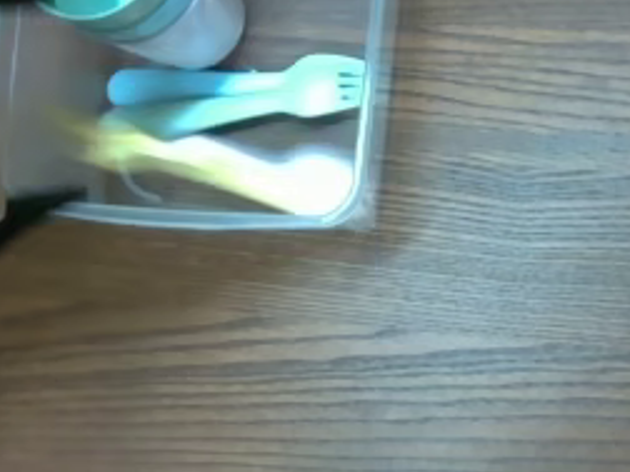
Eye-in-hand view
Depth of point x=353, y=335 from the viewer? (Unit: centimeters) 43.0 cm
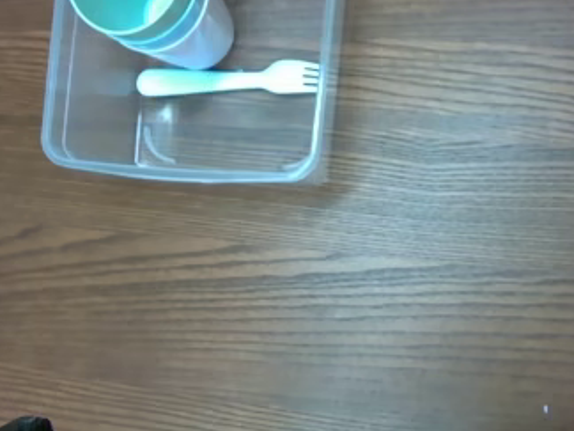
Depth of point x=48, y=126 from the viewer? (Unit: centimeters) 38.4 cm
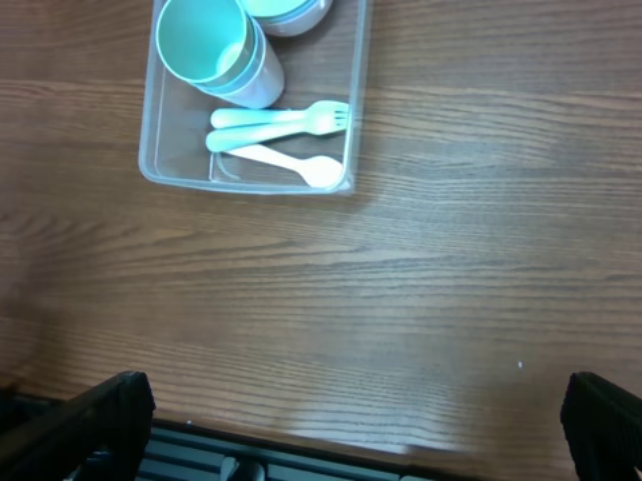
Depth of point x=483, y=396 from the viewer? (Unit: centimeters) 39.4 cm
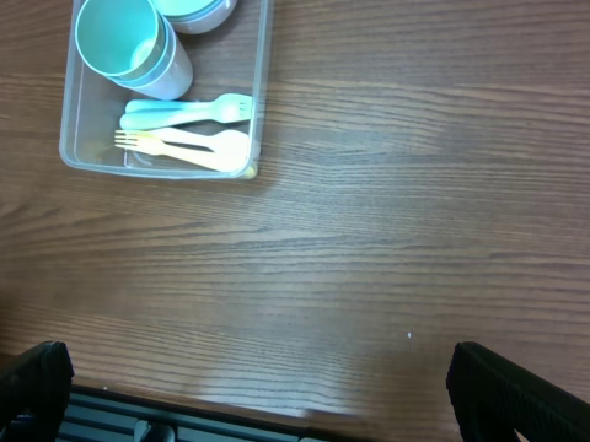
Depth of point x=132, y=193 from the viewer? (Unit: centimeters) 44.4 cm
